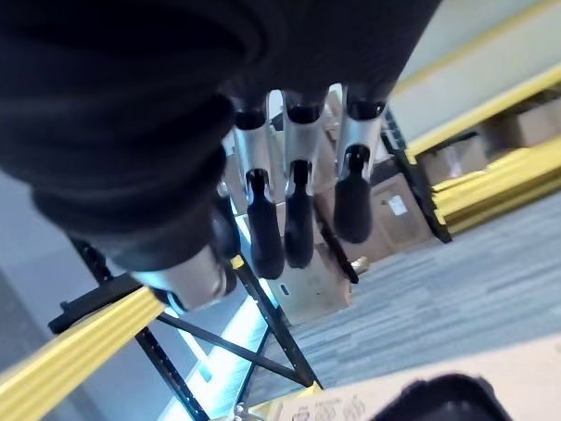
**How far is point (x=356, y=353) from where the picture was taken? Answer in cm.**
113 centimetres

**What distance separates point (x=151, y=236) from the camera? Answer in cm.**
7 centimetres

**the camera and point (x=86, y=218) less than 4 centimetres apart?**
nope

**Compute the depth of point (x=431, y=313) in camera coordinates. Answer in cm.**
118 centimetres

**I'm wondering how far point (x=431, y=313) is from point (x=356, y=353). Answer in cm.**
34 centimetres

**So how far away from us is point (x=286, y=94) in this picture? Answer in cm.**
12 centimetres

